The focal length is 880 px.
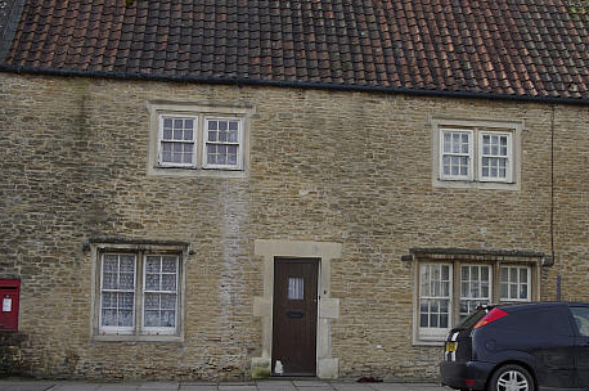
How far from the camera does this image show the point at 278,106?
55.6 feet

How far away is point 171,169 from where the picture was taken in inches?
654

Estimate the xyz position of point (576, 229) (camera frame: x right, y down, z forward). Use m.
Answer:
(5.58, 0.67, 17.14)

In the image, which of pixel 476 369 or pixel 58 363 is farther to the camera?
pixel 58 363

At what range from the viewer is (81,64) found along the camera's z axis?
16.8 metres

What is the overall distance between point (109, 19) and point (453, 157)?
7.38 metres

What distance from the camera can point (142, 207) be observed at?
1647 cm

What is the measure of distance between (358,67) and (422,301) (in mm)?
4782

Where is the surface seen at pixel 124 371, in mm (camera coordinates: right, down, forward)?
(-3083, 3181, 16023)

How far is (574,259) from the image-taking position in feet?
55.9

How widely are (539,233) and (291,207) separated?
16.1 feet

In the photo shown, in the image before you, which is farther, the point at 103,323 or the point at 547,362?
the point at 103,323

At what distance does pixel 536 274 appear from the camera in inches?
669

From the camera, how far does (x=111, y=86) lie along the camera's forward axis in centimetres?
1671

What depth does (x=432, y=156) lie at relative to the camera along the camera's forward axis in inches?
675

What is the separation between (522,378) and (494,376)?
431 mm

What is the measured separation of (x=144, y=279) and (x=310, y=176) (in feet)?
12.0

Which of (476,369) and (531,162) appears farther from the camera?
(531,162)

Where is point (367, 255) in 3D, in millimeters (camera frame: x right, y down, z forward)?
(1383, 1138, 16675)

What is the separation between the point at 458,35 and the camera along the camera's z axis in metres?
18.7

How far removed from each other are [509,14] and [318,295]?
310 inches
